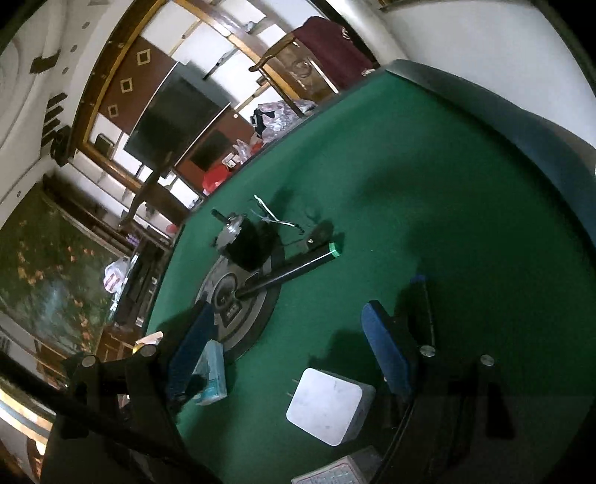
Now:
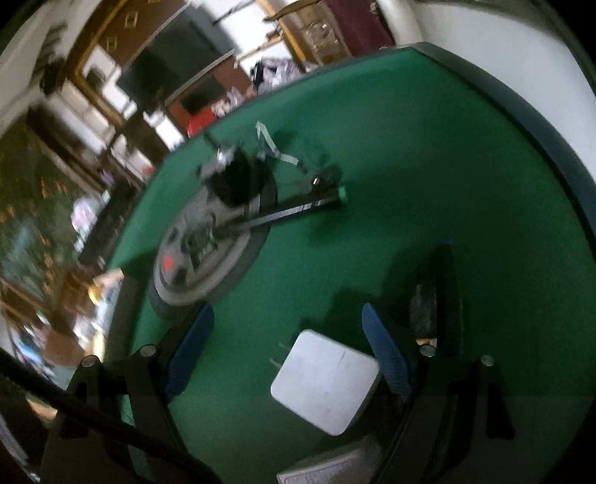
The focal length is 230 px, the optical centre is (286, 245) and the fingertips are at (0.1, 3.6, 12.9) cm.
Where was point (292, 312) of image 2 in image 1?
[302, 354]
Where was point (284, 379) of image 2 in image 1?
[294, 406]
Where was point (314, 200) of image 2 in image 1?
[312, 257]
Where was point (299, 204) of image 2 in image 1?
[301, 261]
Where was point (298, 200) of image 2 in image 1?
[300, 257]
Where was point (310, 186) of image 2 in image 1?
[307, 246]
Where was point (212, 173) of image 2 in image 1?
[226, 244]
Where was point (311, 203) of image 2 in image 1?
[310, 261]
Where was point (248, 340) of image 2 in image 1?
[269, 380]
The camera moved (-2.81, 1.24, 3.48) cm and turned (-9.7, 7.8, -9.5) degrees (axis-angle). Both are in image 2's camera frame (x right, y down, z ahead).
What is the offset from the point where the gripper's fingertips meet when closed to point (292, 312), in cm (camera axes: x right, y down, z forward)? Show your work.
In image 1: (302, 354)
Lens distortion: small
Corrected for the turn = (302, 354) rotated by (9.7, -7.8, 9.5) degrees = (257, 308)
Disparity in x = 257 - 292 = -35 px
Pixels from centre = 257 - 286 = -29 px
Depth = (focal length * move right - pixels from centre * move ahead) / disparity = (230 * (-2.81) - (-29) * 3.48) / (-35) = (-646.3 - (-100.92)) / (-35) = -545.38 / (-35) = 15.6 cm
Right of the camera ~ 0.4 cm
Down from the camera ~ 4.7 cm
From the fingertips = (right, down, depth) - fingertips = (0.4, 4.7, 15.6) - (0.1, 3.6, 12.9) = (0.3, 1.1, 2.7) cm
Would the fingertips close on that exact spot? no
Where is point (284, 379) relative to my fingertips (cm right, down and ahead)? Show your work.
In image 1: (294, 406)
Lens distortion: too large to triangulate
Depth ~ 10.8 cm
Right of the camera ~ -0.1 cm
Down from the camera ~ 7.2 cm
From the fingertips = (right, down, depth) - fingertips = (-0.1, 7.2, 10.8) - (0.1, 3.6, 12.9) = (-0.2, 3.6, -2.1) cm
Would the fingertips close on that exact spot? no
